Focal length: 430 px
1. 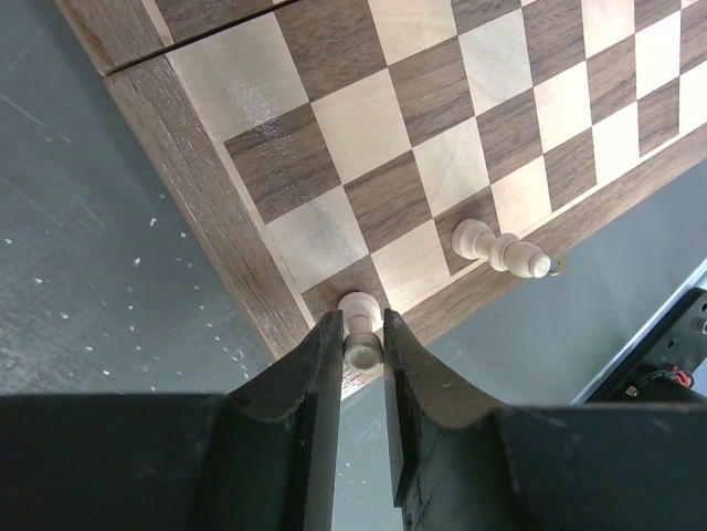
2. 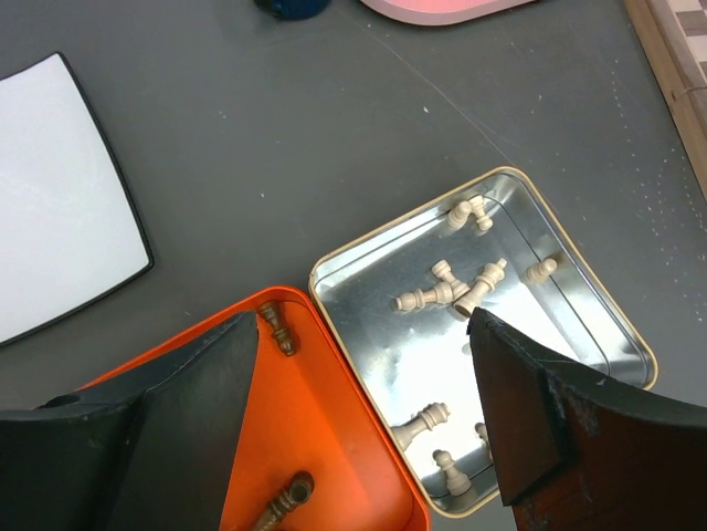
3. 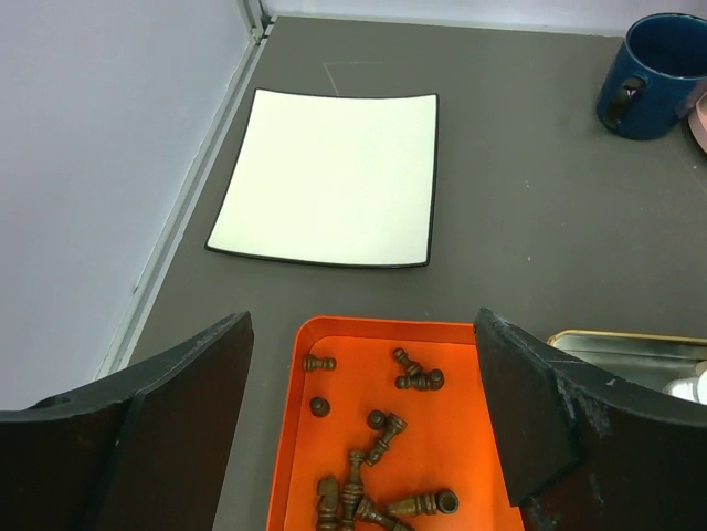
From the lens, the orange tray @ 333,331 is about 367 millimeters away.
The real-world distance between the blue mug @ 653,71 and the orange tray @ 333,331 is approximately 367 millimeters.
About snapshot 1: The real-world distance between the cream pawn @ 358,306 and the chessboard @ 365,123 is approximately 66 millimeters.
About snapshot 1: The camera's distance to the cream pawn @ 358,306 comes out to 161 millimeters.
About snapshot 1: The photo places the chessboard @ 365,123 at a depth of 150 millimeters.
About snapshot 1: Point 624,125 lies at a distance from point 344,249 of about 153 millimeters.
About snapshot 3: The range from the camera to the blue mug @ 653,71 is 383 millimeters.
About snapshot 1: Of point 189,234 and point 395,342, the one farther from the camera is point 189,234.
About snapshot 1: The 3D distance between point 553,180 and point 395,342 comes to 133 millimeters.
